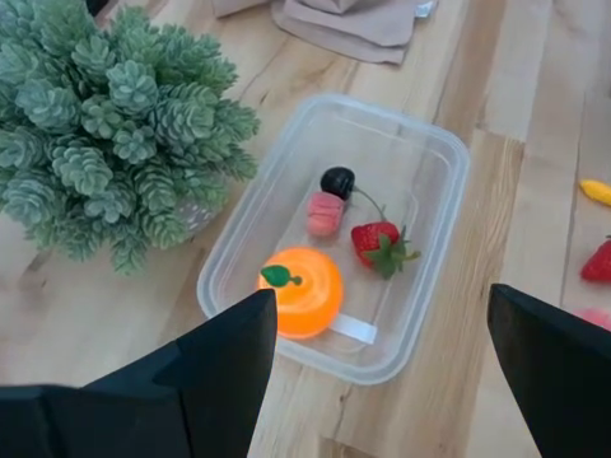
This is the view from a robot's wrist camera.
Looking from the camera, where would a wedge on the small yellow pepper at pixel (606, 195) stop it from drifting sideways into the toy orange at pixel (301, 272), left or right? left
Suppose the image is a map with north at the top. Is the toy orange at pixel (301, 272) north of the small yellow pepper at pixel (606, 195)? no
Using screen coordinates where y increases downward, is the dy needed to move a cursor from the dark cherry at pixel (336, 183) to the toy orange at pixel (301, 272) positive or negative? positive
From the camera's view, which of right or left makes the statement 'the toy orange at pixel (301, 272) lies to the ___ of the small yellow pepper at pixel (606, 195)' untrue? right
